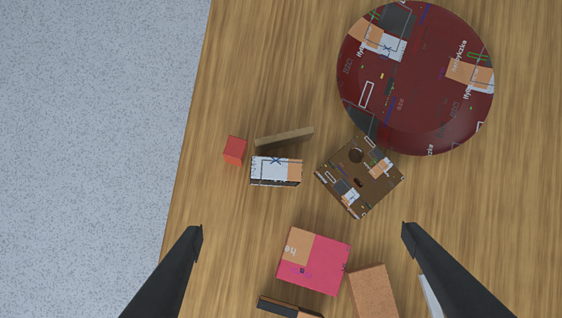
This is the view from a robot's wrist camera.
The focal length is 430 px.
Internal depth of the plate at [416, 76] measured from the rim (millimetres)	10
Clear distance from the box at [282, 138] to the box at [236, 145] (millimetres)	6
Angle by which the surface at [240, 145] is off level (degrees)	1
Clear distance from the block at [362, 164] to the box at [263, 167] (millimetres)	19
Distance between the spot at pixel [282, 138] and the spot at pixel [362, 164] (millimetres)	85
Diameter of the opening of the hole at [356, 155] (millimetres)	16
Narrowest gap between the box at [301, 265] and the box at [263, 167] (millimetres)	39
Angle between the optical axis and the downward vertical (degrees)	10
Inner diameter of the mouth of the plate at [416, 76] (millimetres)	172
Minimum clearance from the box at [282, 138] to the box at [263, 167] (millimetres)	12
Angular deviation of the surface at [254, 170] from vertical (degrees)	89
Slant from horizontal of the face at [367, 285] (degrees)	0
